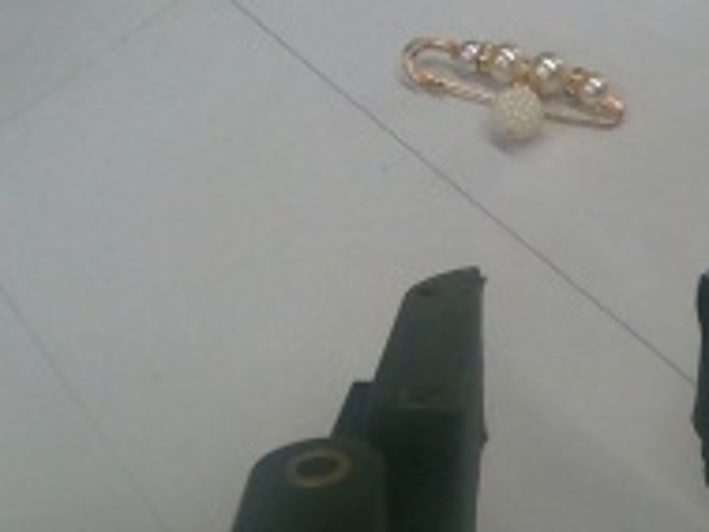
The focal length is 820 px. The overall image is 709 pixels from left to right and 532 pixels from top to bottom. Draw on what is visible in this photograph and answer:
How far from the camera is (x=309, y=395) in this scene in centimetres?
17.2

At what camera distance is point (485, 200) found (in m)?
0.182

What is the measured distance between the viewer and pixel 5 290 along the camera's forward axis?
21.1 cm

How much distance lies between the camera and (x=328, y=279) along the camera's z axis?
18.5 cm

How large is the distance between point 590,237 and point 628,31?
6.0cm

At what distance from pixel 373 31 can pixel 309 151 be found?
4.0 cm

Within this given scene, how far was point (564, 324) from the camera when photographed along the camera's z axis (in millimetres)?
161

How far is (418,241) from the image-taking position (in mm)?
183

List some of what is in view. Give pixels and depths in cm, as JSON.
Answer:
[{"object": "gold brooch", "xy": [515, 88], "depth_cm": 19.1}]

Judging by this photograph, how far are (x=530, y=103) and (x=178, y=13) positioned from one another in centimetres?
11.1

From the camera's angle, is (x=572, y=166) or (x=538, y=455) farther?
(x=572, y=166)

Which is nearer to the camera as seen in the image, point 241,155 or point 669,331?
point 669,331

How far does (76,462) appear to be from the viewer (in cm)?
18.1

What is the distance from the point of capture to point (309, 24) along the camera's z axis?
0.228m

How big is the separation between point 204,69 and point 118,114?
0.083ft

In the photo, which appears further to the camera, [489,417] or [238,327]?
[238,327]

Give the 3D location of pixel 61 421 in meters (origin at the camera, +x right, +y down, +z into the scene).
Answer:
(-0.060, 0.033, 0.187)

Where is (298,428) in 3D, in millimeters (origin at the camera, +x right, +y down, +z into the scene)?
(-11, 33, 168)
